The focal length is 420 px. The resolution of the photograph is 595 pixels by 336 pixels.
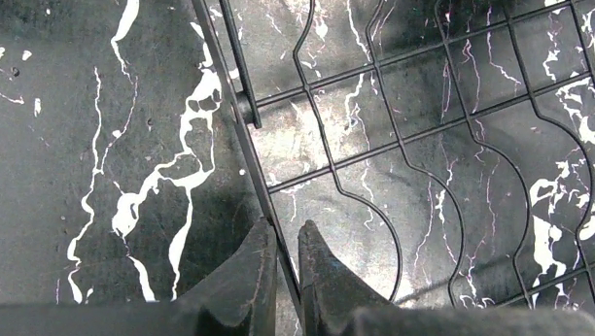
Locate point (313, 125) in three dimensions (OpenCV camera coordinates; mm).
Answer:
(8, -21, 212)

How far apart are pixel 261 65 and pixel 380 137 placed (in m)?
0.070

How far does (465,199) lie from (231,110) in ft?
0.428

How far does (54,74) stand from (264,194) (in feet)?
0.368

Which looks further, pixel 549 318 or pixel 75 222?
pixel 75 222

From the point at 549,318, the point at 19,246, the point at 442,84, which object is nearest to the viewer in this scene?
the point at 549,318

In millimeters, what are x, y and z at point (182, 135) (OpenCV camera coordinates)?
(-55, -16, 202)

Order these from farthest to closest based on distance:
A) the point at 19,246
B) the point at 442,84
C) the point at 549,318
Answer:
the point at 442,84 → the point at 19,246 → the point at 549,318

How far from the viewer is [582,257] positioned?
233 mm

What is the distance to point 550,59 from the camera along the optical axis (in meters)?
0.232

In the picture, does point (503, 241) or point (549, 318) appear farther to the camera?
point (503, 241)

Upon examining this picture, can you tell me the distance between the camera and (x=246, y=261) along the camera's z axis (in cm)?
10.2

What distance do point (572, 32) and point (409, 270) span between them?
0.161 metres

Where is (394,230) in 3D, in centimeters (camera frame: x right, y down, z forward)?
(5.0, 3.2, 21.7)

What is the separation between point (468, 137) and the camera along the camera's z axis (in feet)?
0.735

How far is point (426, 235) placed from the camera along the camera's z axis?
8.64 inches

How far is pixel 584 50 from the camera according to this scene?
0.235 m

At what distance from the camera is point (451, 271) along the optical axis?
22.1 cm

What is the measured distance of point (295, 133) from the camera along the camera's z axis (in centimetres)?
21.0

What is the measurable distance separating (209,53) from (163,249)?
0.097 metres

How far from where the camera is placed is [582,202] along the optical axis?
0.767ft

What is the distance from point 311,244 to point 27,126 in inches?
6.04

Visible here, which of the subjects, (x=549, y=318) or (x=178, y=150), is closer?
(x=549, y=318)
